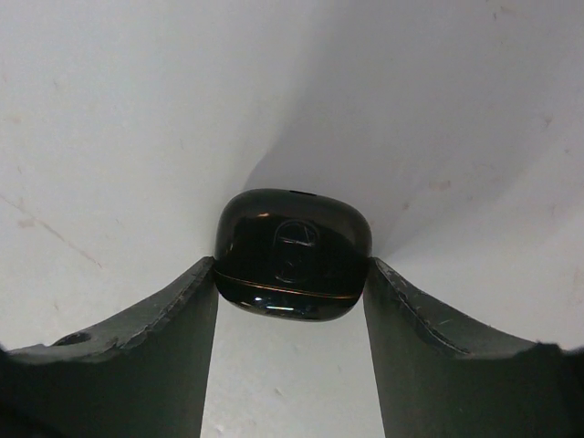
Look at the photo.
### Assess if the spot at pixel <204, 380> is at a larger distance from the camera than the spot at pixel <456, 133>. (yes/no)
No

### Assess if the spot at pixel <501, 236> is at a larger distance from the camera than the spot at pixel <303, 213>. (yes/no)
Yes

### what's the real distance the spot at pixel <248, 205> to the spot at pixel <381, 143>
5.3 centimetres

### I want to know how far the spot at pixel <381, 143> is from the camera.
14.1 centimetres

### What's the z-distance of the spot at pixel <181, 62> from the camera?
13.2 centimetres

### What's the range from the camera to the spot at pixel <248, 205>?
13.1 centimetres

